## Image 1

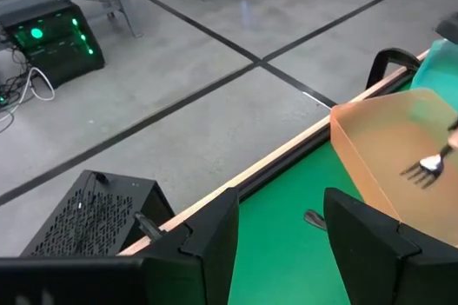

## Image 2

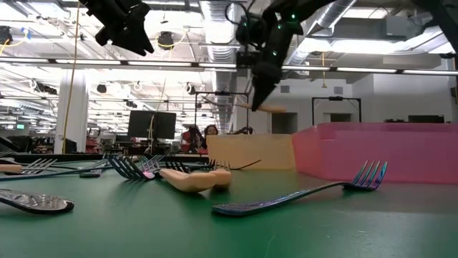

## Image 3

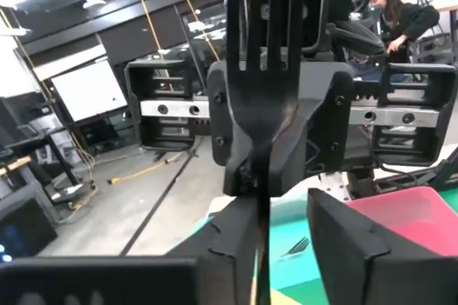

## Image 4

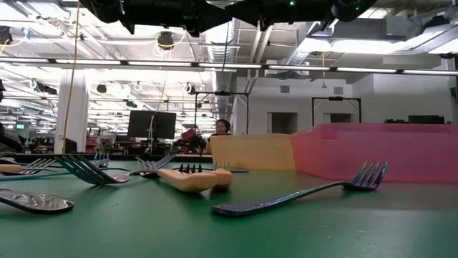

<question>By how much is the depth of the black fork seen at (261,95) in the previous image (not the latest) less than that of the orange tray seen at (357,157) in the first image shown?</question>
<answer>11.5 inches</answer>
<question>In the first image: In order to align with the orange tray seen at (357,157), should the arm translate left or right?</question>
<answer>Right</answer>
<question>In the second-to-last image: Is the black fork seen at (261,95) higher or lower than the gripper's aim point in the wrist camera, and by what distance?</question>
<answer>1.5 inches up</answer>
